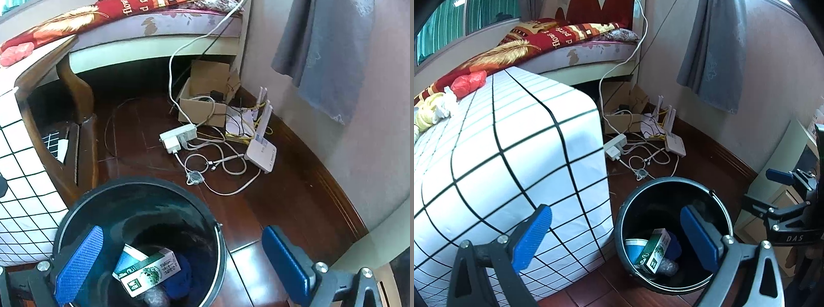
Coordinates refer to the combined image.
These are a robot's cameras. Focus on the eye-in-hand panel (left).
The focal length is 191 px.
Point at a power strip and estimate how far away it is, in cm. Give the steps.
Location: (177, 137)
Edges: (176, 128), (183, 148)
Size in the image = sqrt((183 - 176)^2 + (148 - 128)^2) = 21 px
True size: about 7.9 cm
Depth = focal length * true size / size in the image = 191 * 7.9 / 21 = 71.9 cm
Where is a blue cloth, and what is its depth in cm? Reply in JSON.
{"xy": [180, 279], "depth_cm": 37.6}
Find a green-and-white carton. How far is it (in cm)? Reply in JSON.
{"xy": [150, 270], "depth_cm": 35.1}
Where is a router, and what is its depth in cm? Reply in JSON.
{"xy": [261, 152], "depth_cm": 64.4}
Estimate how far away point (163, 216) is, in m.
0.352
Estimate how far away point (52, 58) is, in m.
0.241
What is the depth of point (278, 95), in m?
0.697
